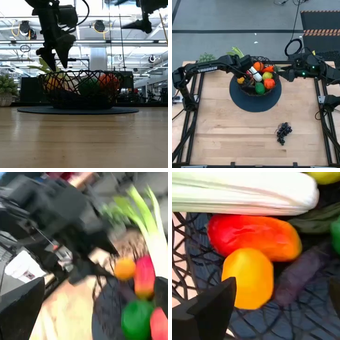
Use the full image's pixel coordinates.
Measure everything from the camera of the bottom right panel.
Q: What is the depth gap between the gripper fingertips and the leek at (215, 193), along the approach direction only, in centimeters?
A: 4.7 centimeters
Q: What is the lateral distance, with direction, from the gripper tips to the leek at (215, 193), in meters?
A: 0.056 meters left
